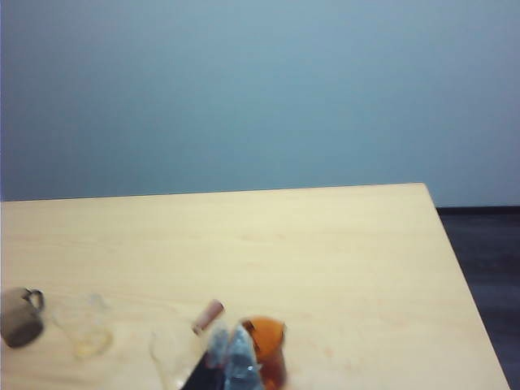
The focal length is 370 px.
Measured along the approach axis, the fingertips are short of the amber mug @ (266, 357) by 0.17 metres.
